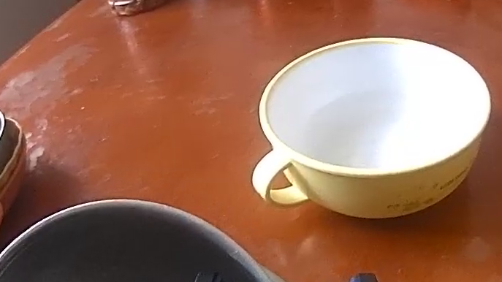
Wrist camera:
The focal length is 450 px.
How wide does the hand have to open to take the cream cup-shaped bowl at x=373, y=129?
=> roughly 4.1 in
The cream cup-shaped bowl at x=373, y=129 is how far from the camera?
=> Estimated at 10.0 in.
